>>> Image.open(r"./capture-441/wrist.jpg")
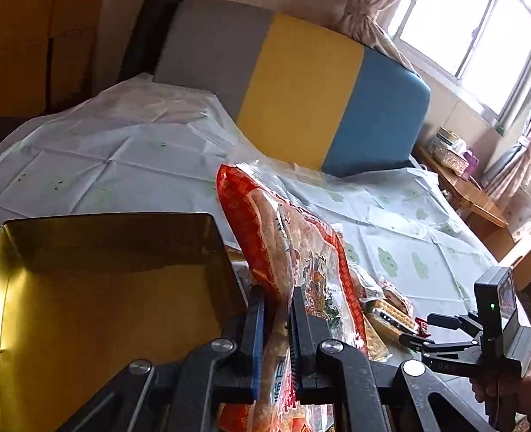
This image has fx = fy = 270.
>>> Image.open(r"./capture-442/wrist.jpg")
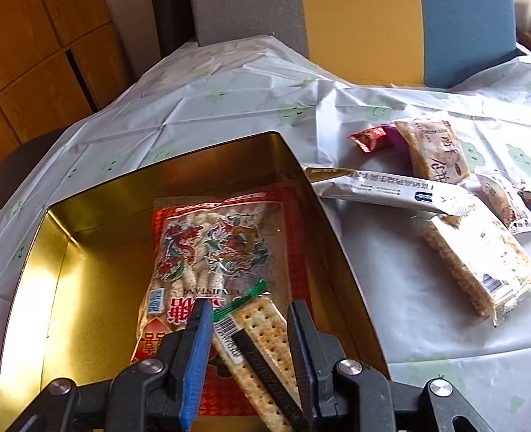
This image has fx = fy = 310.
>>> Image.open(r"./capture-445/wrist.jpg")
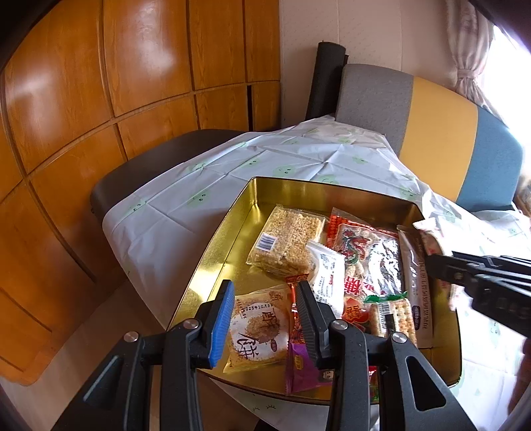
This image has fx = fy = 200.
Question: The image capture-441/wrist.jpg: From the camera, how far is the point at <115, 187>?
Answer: 36.6 cm

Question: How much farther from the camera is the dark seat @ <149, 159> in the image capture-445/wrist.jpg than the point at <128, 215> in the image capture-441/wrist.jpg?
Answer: 28.9 cm

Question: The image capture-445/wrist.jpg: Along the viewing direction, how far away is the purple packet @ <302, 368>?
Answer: 13.3 cm

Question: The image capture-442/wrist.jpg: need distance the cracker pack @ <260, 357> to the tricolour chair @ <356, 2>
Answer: 96.6 cm

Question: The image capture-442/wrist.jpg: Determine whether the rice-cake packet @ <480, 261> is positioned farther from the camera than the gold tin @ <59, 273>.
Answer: nope

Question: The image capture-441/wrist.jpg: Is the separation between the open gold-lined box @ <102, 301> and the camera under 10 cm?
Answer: nope

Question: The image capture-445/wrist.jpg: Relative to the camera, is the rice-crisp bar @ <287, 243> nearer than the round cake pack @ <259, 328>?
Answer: nope

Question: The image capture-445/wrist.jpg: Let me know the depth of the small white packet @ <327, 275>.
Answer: 18.9 cm

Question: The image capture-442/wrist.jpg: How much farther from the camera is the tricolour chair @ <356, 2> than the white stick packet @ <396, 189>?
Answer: 48.2 cm

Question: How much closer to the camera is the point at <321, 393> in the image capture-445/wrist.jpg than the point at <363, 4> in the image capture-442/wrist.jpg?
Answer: 59.9 cm

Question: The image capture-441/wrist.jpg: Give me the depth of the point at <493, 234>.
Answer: 108.2 cm

